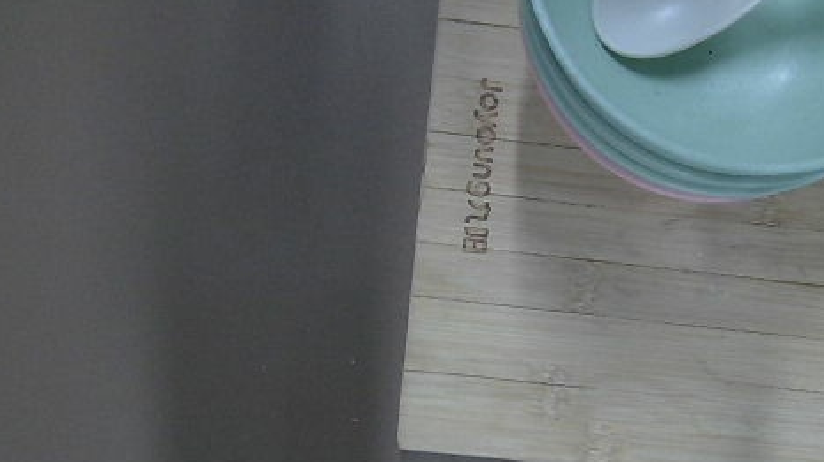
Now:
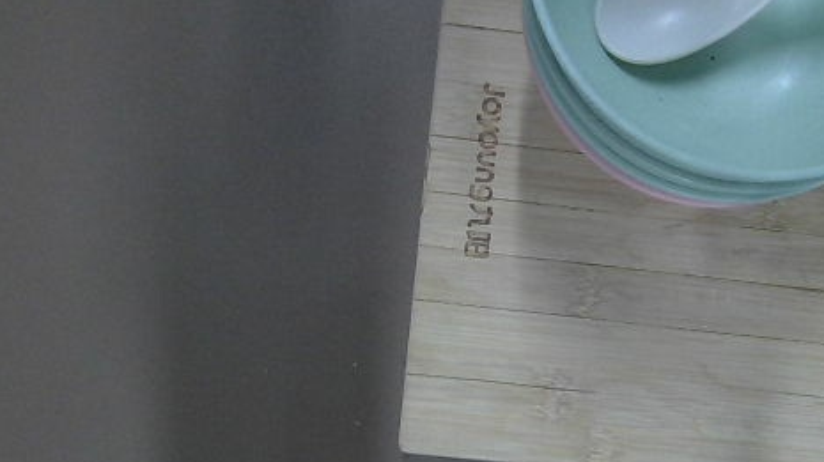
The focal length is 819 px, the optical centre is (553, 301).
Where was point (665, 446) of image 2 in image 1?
[664, 443]
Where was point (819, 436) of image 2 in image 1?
[819, 432]
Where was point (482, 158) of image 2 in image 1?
[480, 153]
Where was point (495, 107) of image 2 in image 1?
[492, 102]
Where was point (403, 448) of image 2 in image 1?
[401, 445]
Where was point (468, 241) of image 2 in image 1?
[466, 237]
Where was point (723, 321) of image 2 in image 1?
[722, 316]
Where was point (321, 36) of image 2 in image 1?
[318, 32]
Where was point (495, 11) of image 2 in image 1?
[492, 6]
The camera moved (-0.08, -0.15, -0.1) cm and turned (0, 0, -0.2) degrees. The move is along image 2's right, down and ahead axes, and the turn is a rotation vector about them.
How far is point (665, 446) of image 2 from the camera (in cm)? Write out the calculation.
Same point in image 1: (664, 443)
Lens distortion: small
Corrected for the turn = (664, 443) rotated by (0, 0, 0.2) degrees = (664, 443)
Shift in y = 443 - 446 = -3 px, too small to triangulate
Depth by eye ≈ 34.2 cm
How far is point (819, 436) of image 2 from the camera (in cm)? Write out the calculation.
Same point in image 1: (819, 432)
Lens distortion: small
Corrected for the turn = (819, 432) rotated by (0, 0, 0.2) degrees = (819, 433)
Shift in y = 433 - 436 = -3 px, too small to triangulate
Depth by eye ≈ 34.4 cm
